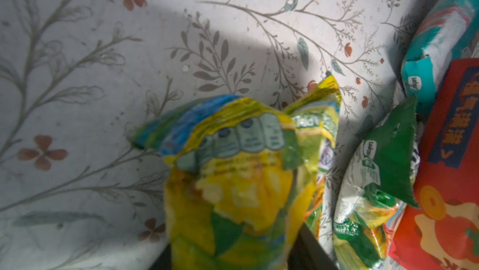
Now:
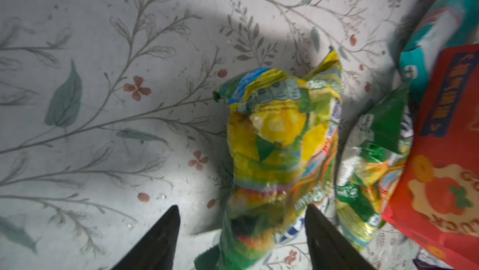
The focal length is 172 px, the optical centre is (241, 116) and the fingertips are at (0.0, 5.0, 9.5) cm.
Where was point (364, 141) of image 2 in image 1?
[369, 183]
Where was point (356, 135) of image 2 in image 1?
[359, 171]
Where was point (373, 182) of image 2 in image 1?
[378, 225]
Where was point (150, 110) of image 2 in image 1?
[69, 180]
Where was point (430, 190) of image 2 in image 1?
[442, 229]
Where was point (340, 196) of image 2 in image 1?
[338, 233]
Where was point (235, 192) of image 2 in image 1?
out of view
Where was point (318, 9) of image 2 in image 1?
[305, 15]
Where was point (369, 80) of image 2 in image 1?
[367, 94]
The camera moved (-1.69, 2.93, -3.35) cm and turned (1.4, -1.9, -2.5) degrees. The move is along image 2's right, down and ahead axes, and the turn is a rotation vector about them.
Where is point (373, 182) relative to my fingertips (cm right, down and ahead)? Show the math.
Same point in image 1: (378, 225)
Lens distortion: small
Without the rotation = (378, 225) rotated by (-1.4, 1.9, 2.5) degrees = (385, 240)
Parallax in y = 240 − 182 = 58 px
Pixels from centre = 240 − 116 = 124 px
Depth = (focal length × move down − pixels from centre × move ahead) ÷ parallax = (172 × 2.93 − 124 × (-3.35)) ÷ 58 = (503.96 − (-415.4)) ÷ 58 = 919.36 ÷ 58 = 15.9 cm
Right of the camera ≈ 12.2 cm
Down from the camera ≈ 5.7 cm
From the fingertips = (right, down, depth) − fingertips = (12.2, 5.7, 15.9) − (0.0, 5.0, 9.5) = (12.2, 0.7, 6.4) cm
Between the fingers? no
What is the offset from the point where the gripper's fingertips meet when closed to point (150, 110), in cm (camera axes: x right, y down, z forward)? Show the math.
Same point in image 1: (69, 180)
Lens distortion: small
Without the rotation = (69, 180) rotated by (-1.4, 1.9, 2.5) degrees = (76, 175)
Parallax in x = 76 − 150 = -74 px
Pixels from centre = 76 − 241 = -165 px
Depth = (focal length × move right − pixels from centre × move ahead) ÷ parallax = (172 × (-1.69) − (-165) × (-3.35)) ÷ (-74) = (-290.68 − 552.75) ÷ (-74) = -843.43 ÷ (-74) = 11.4 cm
Right of the camera = (x − centre x) × depth ÷ focal length = (150 − 241) × 11.4 ÷ 172 = -6.0 cm
Down from the camera = (y − centre y) × depth ÷ focal length = (110 − 116) × 11.4 ÷ 172 = -0.4 cm
From the fingertips = (right, down, depth) − fingertips = (-6.0, -0.4, 11.4) − (0.0, 5.0, 9.5) = (-6.0, -5.4, 1.9) cm
Between the fingers? no
